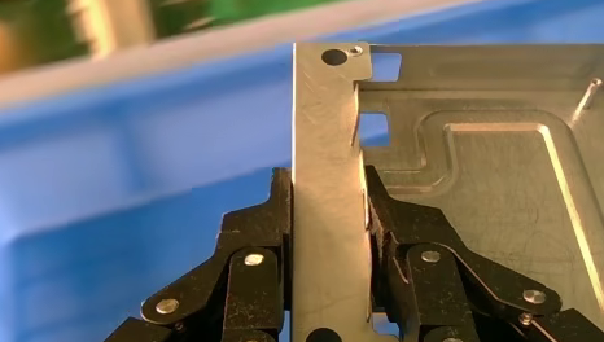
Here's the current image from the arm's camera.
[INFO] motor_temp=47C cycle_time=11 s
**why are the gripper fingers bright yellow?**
They're not yellow, they're black.

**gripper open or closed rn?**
Closed on the edge of a metal part.

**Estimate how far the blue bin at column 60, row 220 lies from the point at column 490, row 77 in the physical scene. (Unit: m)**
0.248 m

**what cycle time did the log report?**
11 s

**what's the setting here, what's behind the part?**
A blue plastic bin sits behind the part, with a blurry background beyond it.

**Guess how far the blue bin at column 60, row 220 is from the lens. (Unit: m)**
0.323 m

